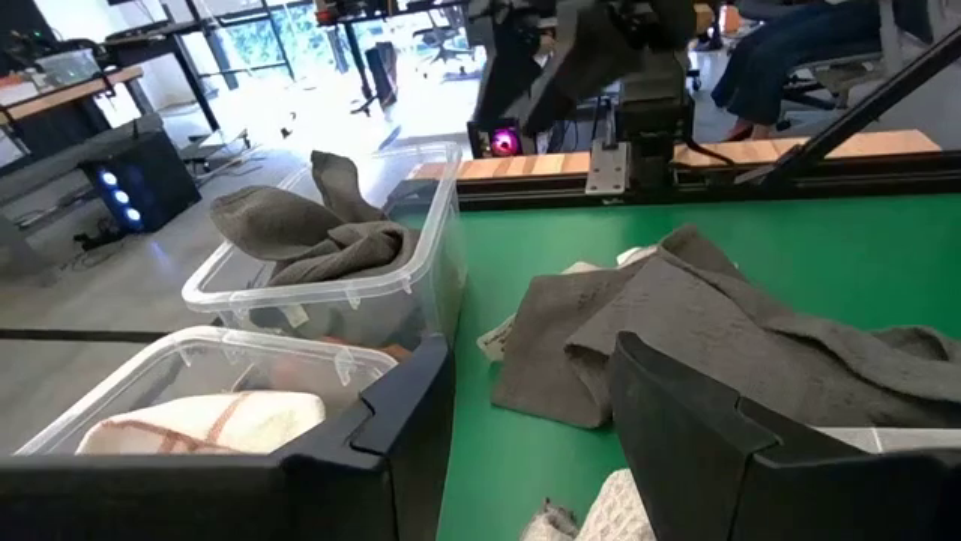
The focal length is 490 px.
### right shift needed to reach the grey towel located at x=838, y=376? Answer yes or no.
yes

### By how much should the gripper move forward to bring its tips level with the grey towel located at x=838, y=376 (inches)? Digits only.
6

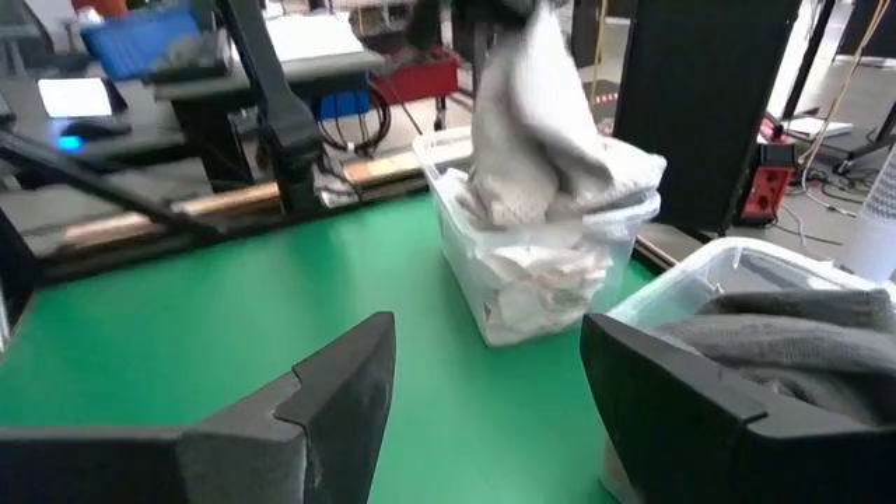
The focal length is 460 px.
### right shift needed to reach the cloth located at x=807, y=340? Answer yes or no.
yes

### By how much should the gripper move forward to bring its tips level with the cloth located at x=807, y=340 (inches)? Digits only.
4

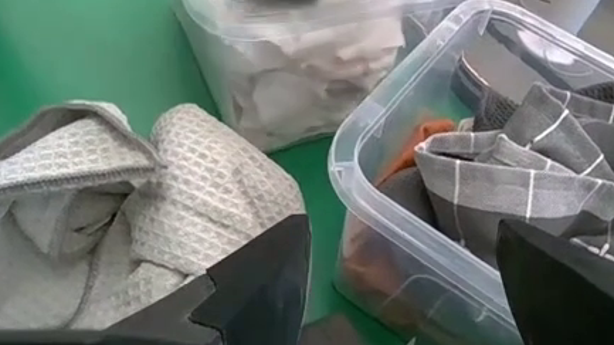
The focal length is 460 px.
### right shift needed to reach the cloth located at x=60, y=232? Answer yes or no.
no

### By how much should the gripper move forward to bring its tips level with the cloth located at x=60, y=232 (inches)? Digits only.
5

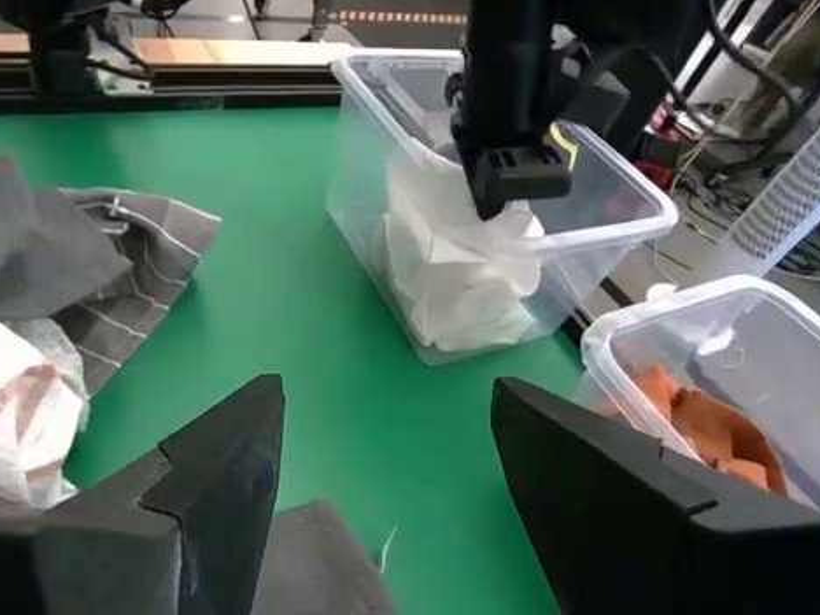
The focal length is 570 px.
### right shift needed to reach the white towel located at x=4, y=431? Answer yes or no.
no

### By how much should the gripper move forward to bring its tips level with the white towel located at x=4, y=431 (inches)? Digits only.
4

